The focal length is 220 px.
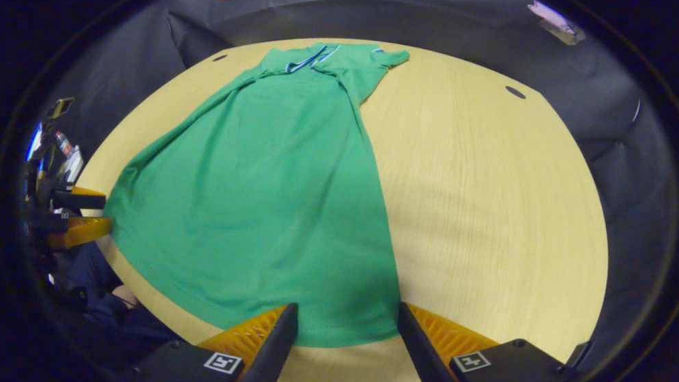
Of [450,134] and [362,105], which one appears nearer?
[450,134]

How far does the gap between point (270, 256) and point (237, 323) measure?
7.2cm

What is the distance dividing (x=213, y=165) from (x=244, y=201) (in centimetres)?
7.4

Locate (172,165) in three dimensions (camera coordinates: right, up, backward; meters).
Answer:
(-0.214, 0.045, -0.219)

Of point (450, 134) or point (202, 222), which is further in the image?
point (450, 134)

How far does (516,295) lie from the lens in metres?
0.125

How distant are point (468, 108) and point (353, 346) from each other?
366 millimetres

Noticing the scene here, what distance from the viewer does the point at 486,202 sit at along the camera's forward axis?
180 millimetres

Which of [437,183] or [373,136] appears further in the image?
[373,136]

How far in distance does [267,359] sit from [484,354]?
98 millimetres

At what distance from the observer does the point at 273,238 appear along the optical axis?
16.8 cm

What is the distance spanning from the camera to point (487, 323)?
0.116 m

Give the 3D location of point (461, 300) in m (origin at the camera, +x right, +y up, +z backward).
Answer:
(0.097, -0.095, -0.132)

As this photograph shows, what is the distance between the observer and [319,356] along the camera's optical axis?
0.376 ft

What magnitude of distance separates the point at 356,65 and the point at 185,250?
404mm

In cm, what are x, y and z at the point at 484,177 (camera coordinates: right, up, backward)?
(15.4, 2.2, -19.7)

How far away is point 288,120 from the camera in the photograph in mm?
249

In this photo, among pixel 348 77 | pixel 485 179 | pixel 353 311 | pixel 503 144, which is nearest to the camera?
pixel 353 311

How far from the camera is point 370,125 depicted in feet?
0.796

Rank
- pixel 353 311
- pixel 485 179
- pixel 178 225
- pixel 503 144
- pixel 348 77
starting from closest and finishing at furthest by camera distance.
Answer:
1. pixel 353 311
2. pixel 178 225
3. pixel 485 179
4. pixel 503 144
5. pixel 348 77

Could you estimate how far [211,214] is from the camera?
181 millimetres

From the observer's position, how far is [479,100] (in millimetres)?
289

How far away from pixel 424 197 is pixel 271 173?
0.476ft
